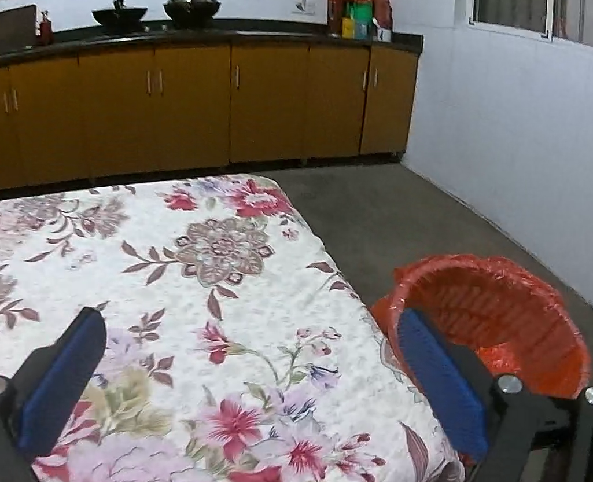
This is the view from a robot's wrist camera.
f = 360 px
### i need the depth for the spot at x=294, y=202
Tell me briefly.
It's about 1.7 meters away.

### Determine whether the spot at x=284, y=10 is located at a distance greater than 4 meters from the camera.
no

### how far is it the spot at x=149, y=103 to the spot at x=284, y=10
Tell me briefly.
Approximately 1.2 meters.

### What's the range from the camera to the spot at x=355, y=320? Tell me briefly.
It's 0.4 meters away.

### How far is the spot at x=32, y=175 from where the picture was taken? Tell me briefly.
It's roughly 1.4 meters from the lens.

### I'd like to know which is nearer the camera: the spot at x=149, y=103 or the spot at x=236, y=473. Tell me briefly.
It's the spot at x=236, y=473.

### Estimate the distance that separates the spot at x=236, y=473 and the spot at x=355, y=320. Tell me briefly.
That's roughly 0.2 meters.

